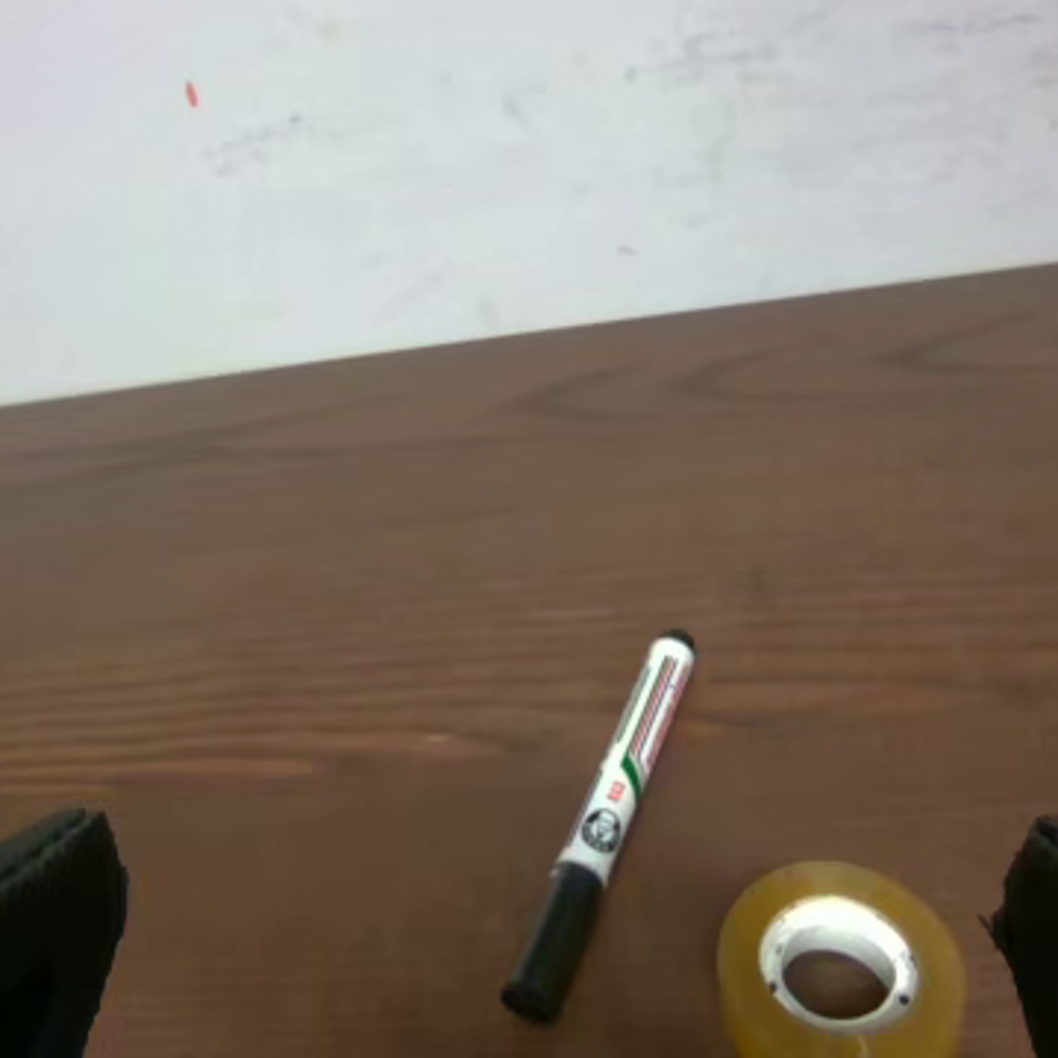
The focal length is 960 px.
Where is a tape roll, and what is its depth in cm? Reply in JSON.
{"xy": [824, 909], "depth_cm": 23.2}
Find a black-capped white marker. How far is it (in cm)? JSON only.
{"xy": [583, 871], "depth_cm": 25.8}
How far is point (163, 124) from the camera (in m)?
0.538
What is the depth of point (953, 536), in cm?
37.8
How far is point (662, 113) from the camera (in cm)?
53.1
